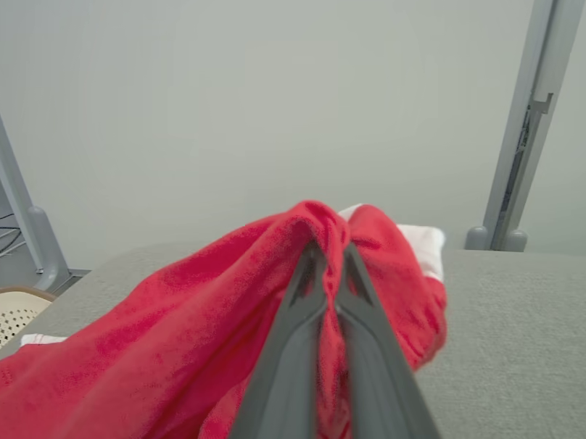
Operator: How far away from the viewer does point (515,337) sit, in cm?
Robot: 25.8
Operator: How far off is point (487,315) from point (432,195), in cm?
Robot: 44.0
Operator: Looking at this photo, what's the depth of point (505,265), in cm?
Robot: 36.2
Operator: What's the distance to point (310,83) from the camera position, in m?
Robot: 0.640
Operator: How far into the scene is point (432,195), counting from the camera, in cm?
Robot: 68.8
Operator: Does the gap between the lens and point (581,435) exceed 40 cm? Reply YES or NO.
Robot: NO
